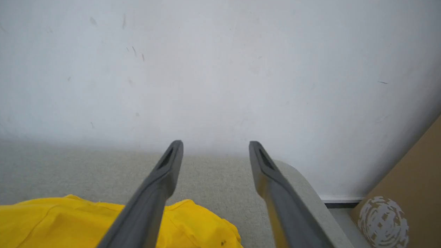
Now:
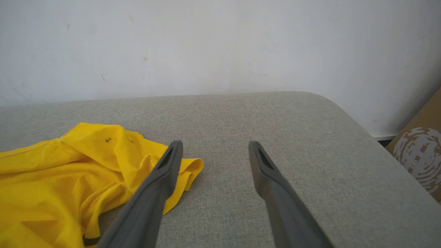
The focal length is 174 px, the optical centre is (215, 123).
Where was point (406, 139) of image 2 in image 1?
[369, 205]
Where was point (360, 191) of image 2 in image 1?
out of view
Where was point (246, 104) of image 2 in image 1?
[224, 174]
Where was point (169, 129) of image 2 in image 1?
hidden
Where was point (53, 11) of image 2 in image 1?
[56, 64]
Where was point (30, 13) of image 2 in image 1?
[34, 61]
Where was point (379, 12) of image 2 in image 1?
[344, 101]
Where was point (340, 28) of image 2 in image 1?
[311, 110]
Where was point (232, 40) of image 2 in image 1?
[218, 109]
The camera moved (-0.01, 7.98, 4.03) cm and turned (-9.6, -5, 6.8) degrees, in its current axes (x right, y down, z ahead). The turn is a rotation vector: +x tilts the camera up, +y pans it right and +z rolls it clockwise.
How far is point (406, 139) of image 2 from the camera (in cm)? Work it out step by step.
Match in image 1: (369, 205)
Lens distortion: too large to triangulate
Depth ≈ 59.0 cm
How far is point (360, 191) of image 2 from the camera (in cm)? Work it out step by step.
Match in image 1: out of view, so can't triangulate
Depth ≈ 20.3 cm
